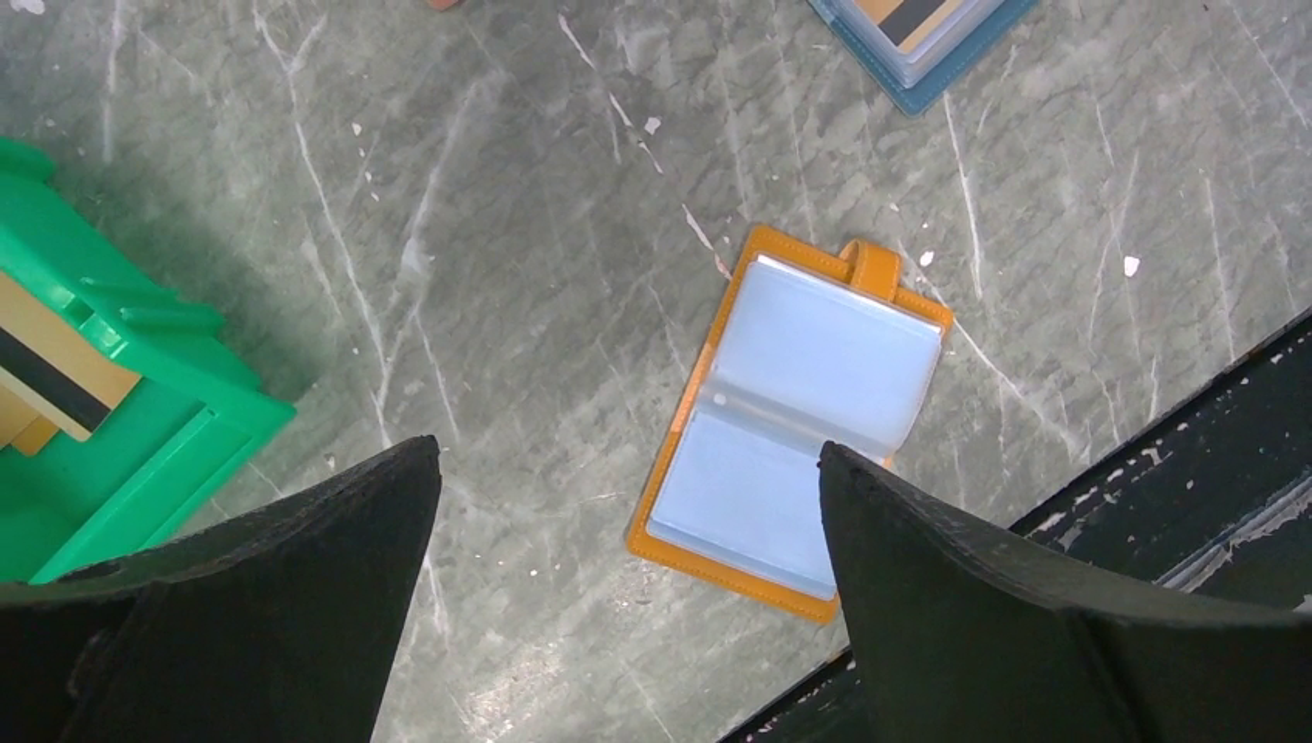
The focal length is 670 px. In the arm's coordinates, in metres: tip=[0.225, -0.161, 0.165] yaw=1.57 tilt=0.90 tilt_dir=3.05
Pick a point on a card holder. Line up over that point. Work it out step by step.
Card holder: pixel (754, 424)
Spot straight below the gripper: (602, 416)
Gap right in the image: about 0.067 m
Gap up in the image: about -0.003 m
Image right, in the arm's axes = (cos(yaw), sin(yaw)) = (cos(1.57), sin(1.57)) = (0.001, 1.000)
Image up, in the arm's axes = (-sin(yaw), cos(yaw)) = (-1.000, 0.001)
Move = gap right * image right + gap up * image up = 0.067 * (0.001, 1.000) + (-0.003) * (-1.000, 0.001) = (0.003, 0.067) m
Target = tip + move = (0.225, -0.161) + (0.003, 0.067) = (0.228, -0.094) m
Length of the move = sqrt(0.003^2 + 0.067^2) = 0.067 m
Lined up before the move (within 0.02 m)? 0.067 >= 0.02, so no
